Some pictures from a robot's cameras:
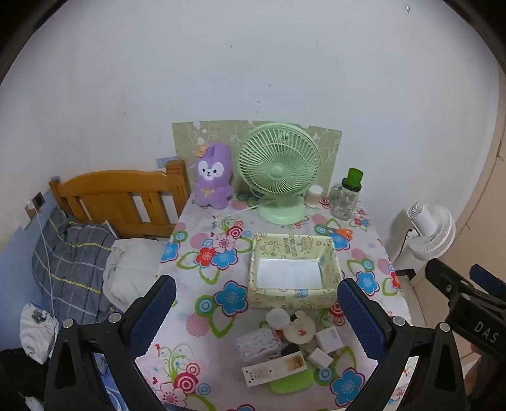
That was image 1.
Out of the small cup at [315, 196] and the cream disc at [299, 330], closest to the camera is the cream disc.
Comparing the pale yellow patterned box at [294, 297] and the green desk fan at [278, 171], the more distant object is the green desk fan.
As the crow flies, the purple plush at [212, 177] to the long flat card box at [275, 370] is 57.1cm.
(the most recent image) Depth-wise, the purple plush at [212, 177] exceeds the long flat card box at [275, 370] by 33.0cm.
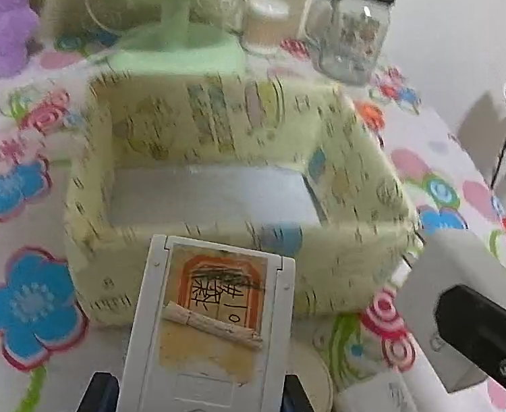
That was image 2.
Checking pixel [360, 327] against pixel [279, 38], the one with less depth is pixel [360, 327].
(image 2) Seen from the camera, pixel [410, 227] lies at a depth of 22.8cm.
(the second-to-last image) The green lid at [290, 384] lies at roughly 28.0cm from the camera.
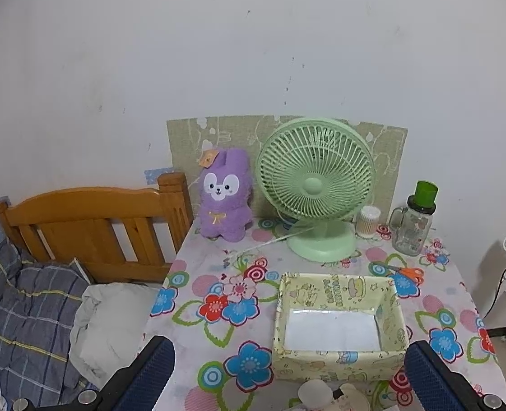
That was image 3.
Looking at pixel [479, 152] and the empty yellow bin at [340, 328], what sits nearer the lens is the empty yellow bin at [340, 328].
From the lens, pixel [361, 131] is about 62.5cm away.
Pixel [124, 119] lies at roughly 67.4cm from the camera.
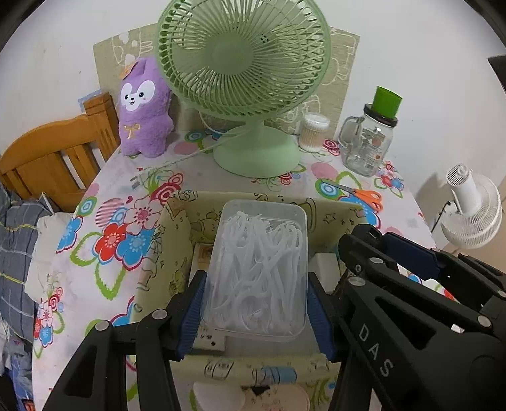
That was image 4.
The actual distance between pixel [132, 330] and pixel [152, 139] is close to 39.2cm.
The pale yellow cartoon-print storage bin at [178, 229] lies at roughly 19.4cm from the camera.
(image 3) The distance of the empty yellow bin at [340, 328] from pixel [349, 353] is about 13.7cm.
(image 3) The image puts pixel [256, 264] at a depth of 61.7cm.
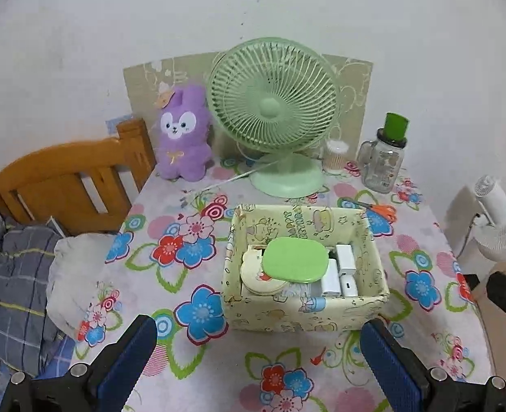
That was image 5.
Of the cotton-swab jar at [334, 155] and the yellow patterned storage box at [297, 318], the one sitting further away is the cotton-swab jar.
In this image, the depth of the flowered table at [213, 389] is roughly 25.4cm.
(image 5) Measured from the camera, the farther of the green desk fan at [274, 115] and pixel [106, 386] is the green desk fan at [274, 115].
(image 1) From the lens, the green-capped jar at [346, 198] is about 60.2cm away.
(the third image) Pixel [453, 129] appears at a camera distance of 56.6cm.
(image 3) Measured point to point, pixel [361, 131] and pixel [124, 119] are 60.8cm apart.
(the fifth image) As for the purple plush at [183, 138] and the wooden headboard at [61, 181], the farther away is the wooden headboard.
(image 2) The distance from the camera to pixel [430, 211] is 39.9cm.
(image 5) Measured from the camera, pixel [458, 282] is 34.8cm away.
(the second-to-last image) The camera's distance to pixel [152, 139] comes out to 36.8cm.
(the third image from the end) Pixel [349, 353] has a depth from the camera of 30.9cm.
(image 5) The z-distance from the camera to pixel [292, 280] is 31.7cm.
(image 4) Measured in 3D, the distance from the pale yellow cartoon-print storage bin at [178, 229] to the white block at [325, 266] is 15.7cm.
